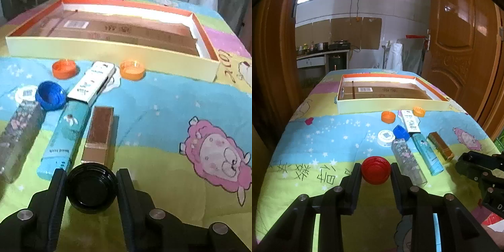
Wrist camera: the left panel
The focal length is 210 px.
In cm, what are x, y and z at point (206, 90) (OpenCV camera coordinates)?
(10.2, -4.3, 24.7)

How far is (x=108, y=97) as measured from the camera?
0.717 ft

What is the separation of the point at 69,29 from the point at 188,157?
0.285 meters

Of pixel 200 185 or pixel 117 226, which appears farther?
pixel 200 185

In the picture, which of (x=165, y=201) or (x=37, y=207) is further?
(x=165, y=201)

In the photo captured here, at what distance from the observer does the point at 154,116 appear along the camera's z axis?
20.7 cm

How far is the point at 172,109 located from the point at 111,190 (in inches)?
5.13

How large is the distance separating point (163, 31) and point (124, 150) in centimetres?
26.8

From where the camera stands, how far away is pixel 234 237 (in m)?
0.062

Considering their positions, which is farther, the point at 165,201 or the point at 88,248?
the point at 165,201

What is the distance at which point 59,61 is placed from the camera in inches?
9.61

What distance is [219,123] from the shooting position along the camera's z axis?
0.693 feet

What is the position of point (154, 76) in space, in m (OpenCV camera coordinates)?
(0.036, -0.060, 0.253)

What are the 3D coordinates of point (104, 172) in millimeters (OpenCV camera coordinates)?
(-11, 26, 114)

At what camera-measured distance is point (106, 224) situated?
131 millimetres

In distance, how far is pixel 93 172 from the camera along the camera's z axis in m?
0.113

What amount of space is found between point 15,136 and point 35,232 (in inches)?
4.25

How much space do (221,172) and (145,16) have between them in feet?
1.202

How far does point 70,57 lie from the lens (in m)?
0.261

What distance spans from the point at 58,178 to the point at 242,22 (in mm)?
1381

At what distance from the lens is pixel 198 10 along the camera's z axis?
545 mm

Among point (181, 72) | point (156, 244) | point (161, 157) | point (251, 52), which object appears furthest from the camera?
point (251, 52)

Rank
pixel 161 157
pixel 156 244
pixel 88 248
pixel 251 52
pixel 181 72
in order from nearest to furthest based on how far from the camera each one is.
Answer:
pixel 156 244, pixel 88 248, pixel 161 157, pixel 181 72, pixel 251 52
